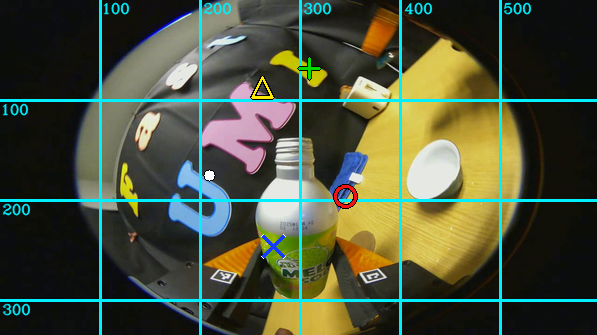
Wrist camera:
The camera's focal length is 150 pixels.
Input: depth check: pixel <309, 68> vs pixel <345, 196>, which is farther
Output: Pixel <309, 68>
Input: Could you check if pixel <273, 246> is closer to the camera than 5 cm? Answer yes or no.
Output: No
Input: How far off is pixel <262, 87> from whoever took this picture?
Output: 57.1 cm
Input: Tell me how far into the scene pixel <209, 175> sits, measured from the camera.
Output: 54.0 cm
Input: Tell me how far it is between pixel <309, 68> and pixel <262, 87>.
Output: 26.1 cm
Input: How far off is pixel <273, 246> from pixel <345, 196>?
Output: 38.8 cm
